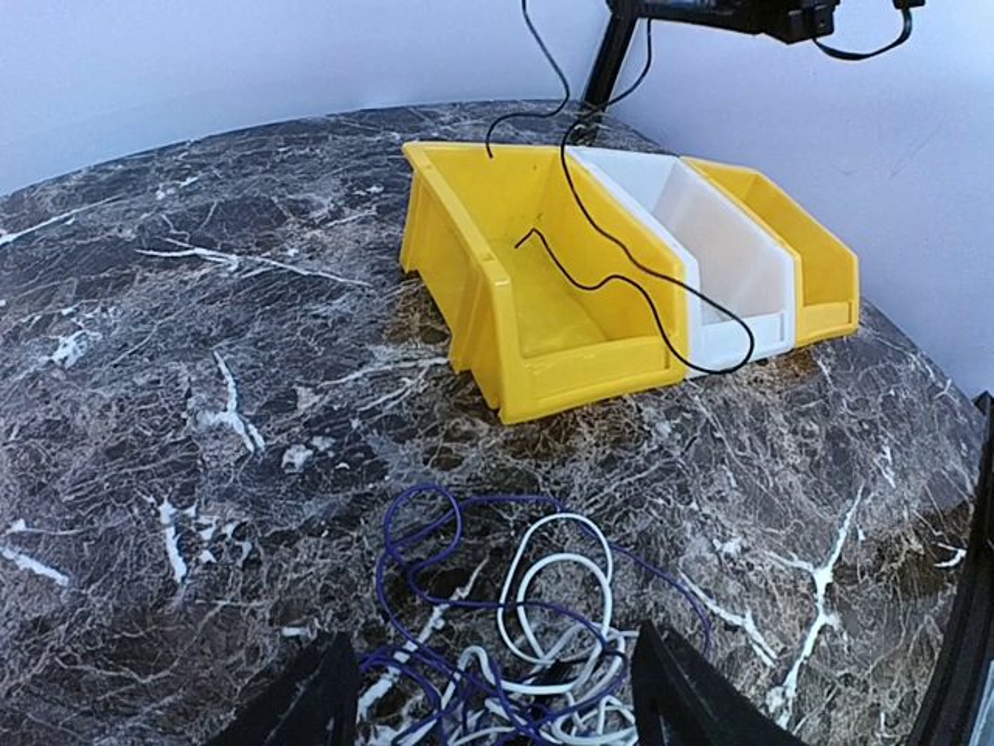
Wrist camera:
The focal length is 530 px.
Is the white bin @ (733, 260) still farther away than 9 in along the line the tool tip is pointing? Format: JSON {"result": true}
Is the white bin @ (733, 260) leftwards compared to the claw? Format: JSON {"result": false}
